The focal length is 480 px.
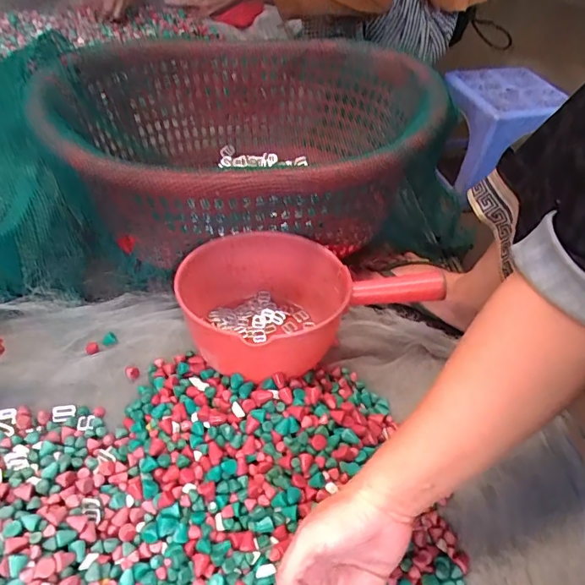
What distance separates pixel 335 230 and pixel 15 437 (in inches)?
16.71

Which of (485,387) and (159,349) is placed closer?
(485,387)

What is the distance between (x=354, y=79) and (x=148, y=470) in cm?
61.5

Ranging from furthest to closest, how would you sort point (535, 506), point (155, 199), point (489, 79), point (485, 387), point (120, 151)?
point (489, 79) > point (120, 151) > point (155, 199) > point (535, 506) > point (485, 387)

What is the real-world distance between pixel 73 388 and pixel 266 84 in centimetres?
53.7

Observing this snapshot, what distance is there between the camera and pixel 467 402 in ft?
1.077

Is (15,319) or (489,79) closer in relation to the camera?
(15,319)

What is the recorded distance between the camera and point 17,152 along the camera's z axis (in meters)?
0.620

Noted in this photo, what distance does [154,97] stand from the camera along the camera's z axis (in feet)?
2.697

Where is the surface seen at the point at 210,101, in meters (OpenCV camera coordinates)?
(-0.143, -0.330, 0.831)

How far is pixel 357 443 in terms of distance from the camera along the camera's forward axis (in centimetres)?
48.1

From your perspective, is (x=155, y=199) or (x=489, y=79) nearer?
(x=155, y=199)

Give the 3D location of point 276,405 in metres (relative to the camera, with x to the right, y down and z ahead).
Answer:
(-0.016, 0.117, 0.499)

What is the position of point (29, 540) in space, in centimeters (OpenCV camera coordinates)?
(-21.5, 20.3, 39.3)

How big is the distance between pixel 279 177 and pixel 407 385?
0.269 m

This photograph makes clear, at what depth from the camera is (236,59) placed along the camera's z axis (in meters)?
0.691

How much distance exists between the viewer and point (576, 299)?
30.1 centimetres

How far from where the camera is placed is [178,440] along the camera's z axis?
48.1 centimetres

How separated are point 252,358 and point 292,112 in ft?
1.752

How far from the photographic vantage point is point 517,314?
1.051ft

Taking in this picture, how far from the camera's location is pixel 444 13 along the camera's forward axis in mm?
923

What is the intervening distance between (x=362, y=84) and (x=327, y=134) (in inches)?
4.81

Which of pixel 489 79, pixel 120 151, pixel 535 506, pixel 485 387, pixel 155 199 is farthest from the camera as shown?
pixel 489 79
